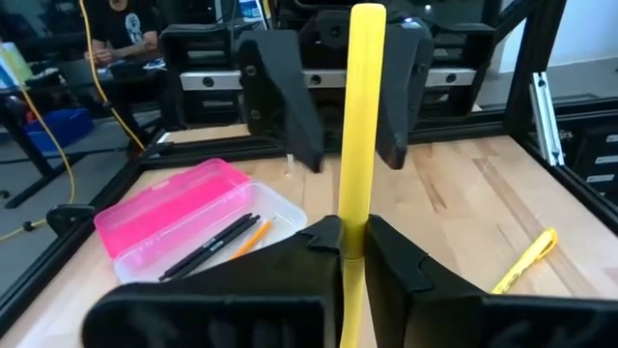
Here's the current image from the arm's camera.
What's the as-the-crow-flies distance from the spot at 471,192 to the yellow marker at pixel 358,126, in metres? 0.424 metres
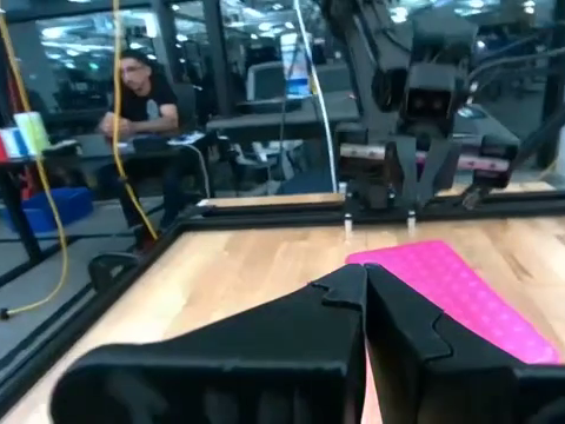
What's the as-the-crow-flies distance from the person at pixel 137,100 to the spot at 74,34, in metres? 1.640 metres
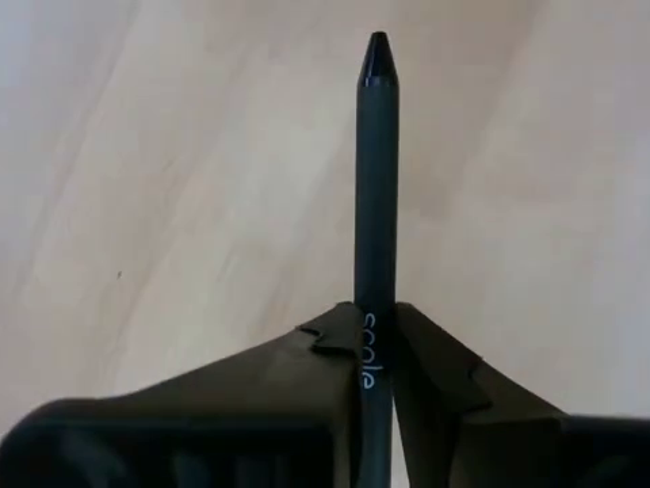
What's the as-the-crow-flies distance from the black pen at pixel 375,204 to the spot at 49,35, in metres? 0.162 metres
